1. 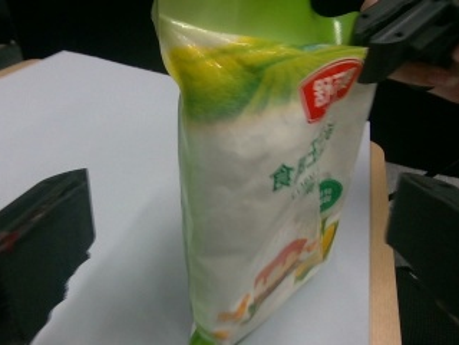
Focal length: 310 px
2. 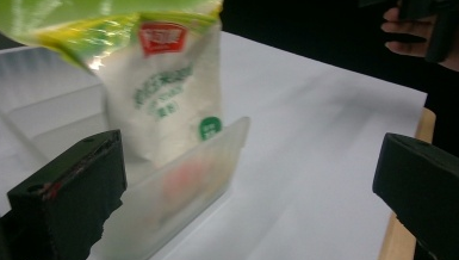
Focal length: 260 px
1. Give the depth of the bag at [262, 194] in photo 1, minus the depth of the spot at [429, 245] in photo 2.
2.2 inches
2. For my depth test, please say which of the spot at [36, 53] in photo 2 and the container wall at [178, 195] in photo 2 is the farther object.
the spot at [36, 53] in photo 2
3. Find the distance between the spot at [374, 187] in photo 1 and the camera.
13.0 inches
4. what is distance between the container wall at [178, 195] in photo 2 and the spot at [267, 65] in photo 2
16.8 inches
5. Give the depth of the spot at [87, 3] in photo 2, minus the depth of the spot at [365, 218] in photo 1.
-6.5 inches
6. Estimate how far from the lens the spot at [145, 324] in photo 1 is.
7.6 inches
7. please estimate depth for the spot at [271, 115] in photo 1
4.4 inches
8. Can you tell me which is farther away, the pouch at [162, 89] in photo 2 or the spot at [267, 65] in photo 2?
the spot at [267, 65] in photo 2
